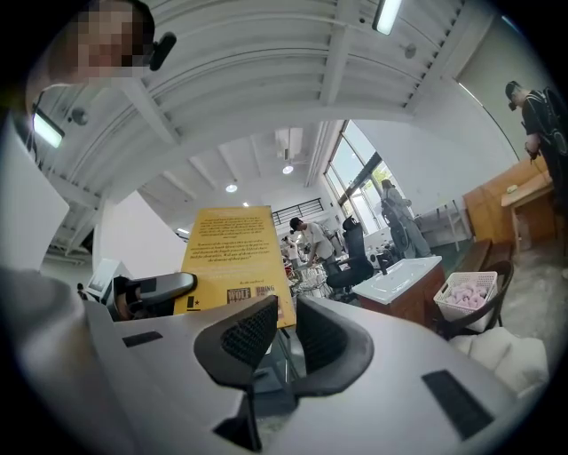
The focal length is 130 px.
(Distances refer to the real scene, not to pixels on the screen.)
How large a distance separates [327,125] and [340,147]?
1.220 metres

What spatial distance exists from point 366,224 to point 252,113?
5.461m

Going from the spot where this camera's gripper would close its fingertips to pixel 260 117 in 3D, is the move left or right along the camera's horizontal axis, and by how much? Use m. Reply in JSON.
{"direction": "left", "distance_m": 0.323}

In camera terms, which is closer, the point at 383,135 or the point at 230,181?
the point at 383,135

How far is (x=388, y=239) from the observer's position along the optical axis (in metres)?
3.491

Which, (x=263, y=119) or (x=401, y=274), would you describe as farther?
(x=263, y=119)

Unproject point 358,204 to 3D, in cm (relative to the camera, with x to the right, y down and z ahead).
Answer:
(312.8, -114.8, 521.0)

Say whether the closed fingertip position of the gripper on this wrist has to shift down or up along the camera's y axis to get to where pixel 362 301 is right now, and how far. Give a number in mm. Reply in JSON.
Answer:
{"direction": "down", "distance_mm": 520}

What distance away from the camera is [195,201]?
6.751 meters

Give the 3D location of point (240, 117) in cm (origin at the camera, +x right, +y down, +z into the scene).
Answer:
(-58.2, -148.6, 138.0)

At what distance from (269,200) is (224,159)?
322.0cm

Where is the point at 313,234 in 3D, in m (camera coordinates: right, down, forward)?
(0.511, 0.044, 2.384)

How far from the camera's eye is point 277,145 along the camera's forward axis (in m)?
5.141

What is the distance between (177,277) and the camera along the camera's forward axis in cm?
15.6

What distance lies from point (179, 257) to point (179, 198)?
417.1cm

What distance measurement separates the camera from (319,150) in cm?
532.1

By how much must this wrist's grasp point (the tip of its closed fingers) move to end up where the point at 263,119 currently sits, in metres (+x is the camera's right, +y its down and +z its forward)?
(-0.288, -1.526, 1.329)

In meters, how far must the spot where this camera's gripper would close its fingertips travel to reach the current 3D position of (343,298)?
2.152

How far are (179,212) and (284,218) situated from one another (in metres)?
6.344

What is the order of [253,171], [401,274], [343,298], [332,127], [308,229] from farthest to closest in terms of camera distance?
[253,171] → [332,127] → [308,229] → [343,298] → [401,274]

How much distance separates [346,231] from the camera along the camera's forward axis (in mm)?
1993

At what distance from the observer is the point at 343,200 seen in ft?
20.271

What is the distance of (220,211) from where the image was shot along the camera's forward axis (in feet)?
0.903

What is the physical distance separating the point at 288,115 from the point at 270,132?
4.120 metres

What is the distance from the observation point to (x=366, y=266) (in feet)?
4.938

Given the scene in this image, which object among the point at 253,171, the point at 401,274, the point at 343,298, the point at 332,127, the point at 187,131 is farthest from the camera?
the point at 253,171

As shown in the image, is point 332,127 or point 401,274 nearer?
point 401,274
